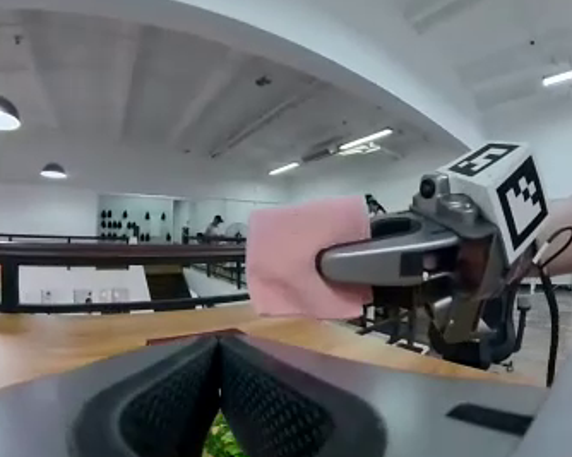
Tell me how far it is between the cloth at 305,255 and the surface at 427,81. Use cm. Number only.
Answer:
336.5
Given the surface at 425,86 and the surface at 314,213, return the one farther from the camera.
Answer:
surface at 425,86
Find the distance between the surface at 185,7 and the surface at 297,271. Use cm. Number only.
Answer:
138.4
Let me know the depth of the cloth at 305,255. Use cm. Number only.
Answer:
20.7
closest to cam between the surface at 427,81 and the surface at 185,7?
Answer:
surface at 185,7
